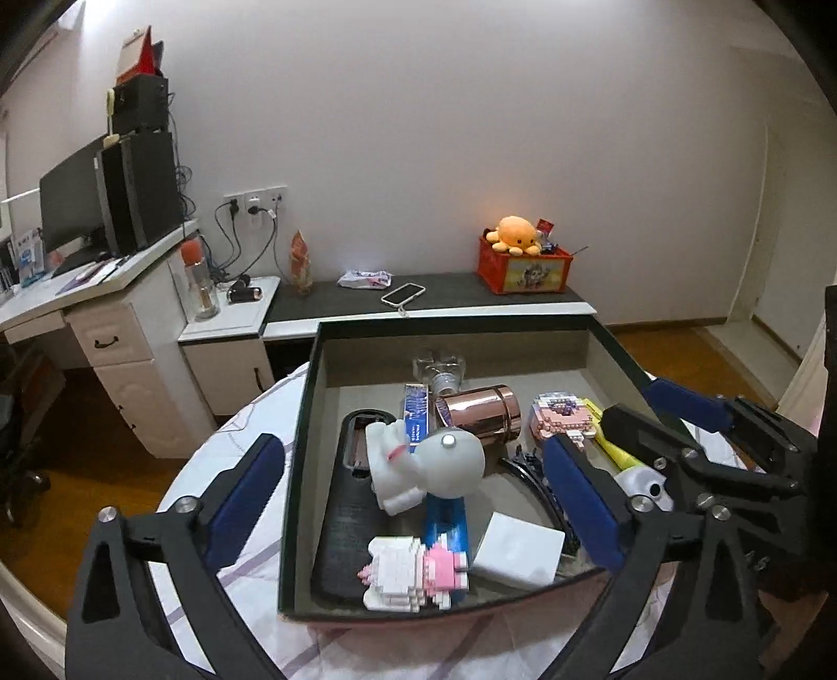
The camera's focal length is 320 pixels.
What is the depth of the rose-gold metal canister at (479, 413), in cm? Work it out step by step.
Real span ≈ 4.1 cm
Endpoints: (474, 388), (486, 446)
Apparent span = √((486 - 474)² + (446 - 388)²) = 59 px
Depth = focal length · real span / apparent span = 320 · 4.1 / 59 = 22.2 cm
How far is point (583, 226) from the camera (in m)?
1.238
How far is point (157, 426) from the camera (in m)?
0.804
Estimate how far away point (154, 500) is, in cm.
75.9
